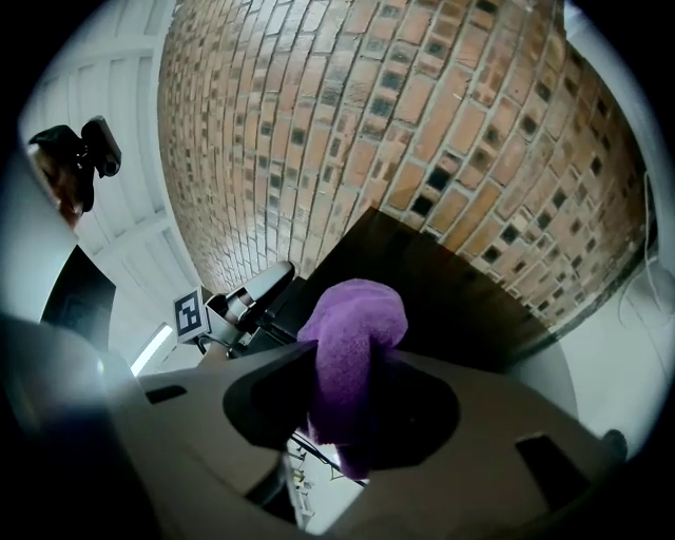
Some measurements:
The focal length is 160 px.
[INFO] lens-to-spot at pixel (470, 216) distance: 0.31 meters
[INFO] the spot at pixel (474, 171) depth from viewpoint: 0.26 meters
[INFO] the spot at pixel (405, 220) camera distance: 0.39 meters
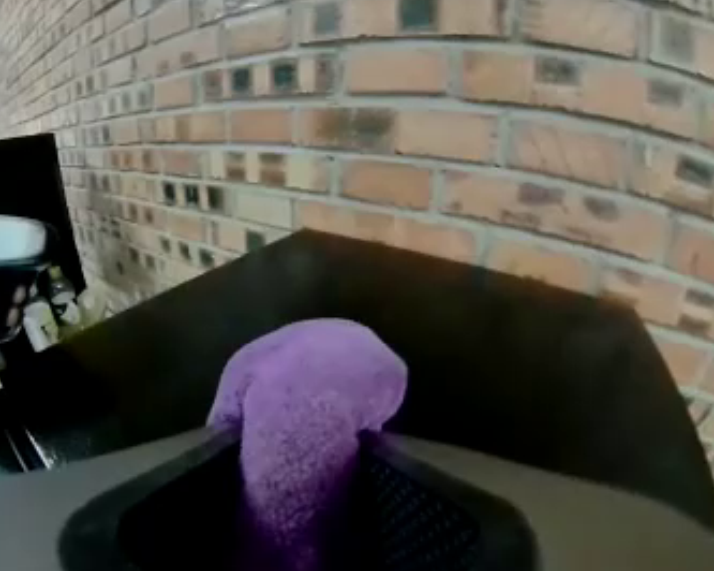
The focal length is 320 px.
[INFO] lens-to-cloth at (305, 415) distance: 0.09 meters
[INFO] the spot at pixel (500, 192) depth from viewpoint: 0.32 meters
[INFO] the spot at pixel (468, 3) camera distance: 0.25 meters
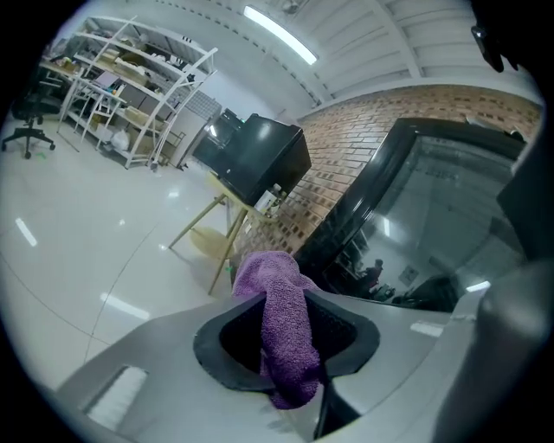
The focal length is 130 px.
[INFO] lens-to-cloth at (286, 329) distance: 0.08 meters
[INFO] the spot at pixel (213, 131) depth from viewpoint: 2.73 meters
[INFO] the spot at pixel (349, 160) camera distance: 0.76 meters
